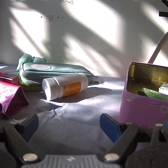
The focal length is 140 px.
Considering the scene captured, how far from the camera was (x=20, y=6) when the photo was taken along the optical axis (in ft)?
1.665

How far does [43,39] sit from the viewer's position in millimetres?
542

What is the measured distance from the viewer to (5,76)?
0.967ft

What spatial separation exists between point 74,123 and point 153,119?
0.134 meters

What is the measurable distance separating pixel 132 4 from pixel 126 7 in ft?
0.085

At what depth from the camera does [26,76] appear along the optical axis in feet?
1.068

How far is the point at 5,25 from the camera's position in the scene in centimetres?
56.3

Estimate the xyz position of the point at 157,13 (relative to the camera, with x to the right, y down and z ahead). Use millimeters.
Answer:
(265, -243, 389)

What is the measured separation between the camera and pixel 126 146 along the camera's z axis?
66mm

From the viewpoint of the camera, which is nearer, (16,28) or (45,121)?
(45,121)

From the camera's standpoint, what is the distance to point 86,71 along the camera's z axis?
0.442 m

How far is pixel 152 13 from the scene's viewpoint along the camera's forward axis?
395 millimetres

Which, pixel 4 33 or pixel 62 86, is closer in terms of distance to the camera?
pixel 62 86

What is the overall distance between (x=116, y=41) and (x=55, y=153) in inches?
16.49

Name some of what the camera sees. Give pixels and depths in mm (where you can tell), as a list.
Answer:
- open pink biscuit tin (160,116): 175 mm
- taped cable (163,42)

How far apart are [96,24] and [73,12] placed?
10.3 centimetres

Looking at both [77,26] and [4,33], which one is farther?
[4,33]

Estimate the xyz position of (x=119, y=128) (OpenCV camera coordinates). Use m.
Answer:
(0.029, 0.035, 0.104)
